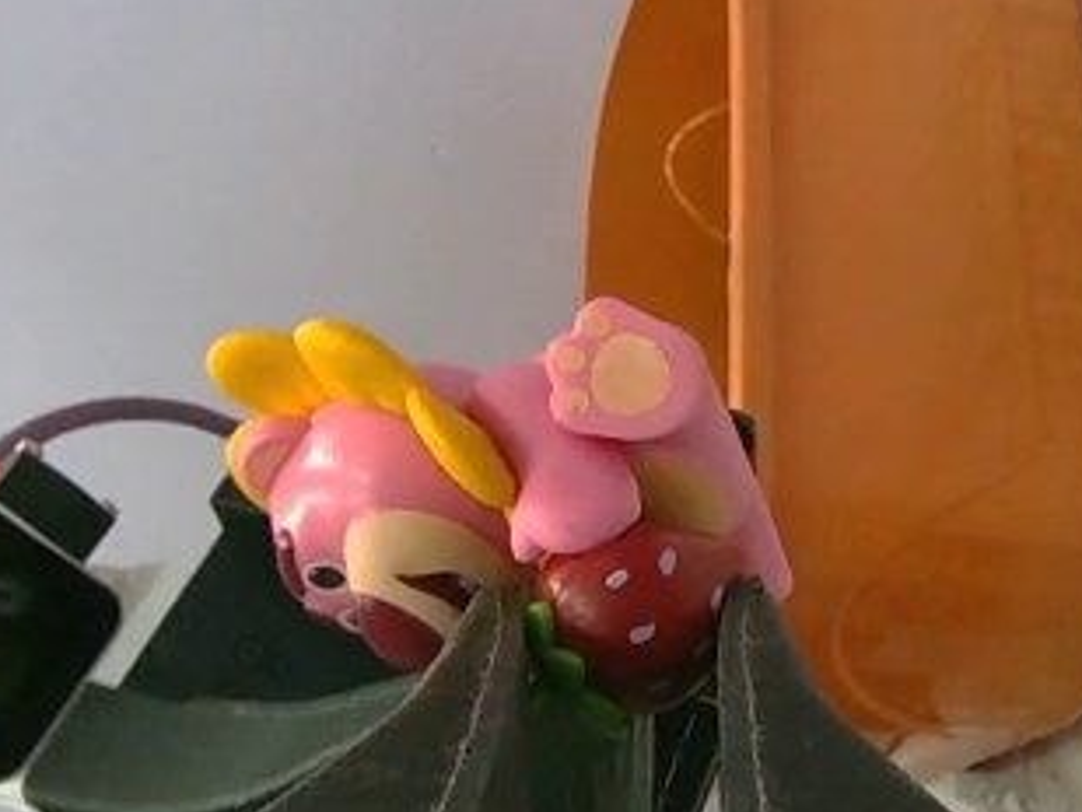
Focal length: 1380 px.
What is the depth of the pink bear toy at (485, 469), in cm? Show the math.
True size ≈ 5.1 cm
Edges: (271, 512), (731, 421)
Apparent size = √((731 − 271)² + (512 − 421)²) = 469 px
Depth = focal length × true size / apparent size = 1380 × 5.1 / 469 = 15.0 cm
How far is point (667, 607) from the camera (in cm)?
13.8
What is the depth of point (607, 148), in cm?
72.1
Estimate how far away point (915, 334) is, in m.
0.44
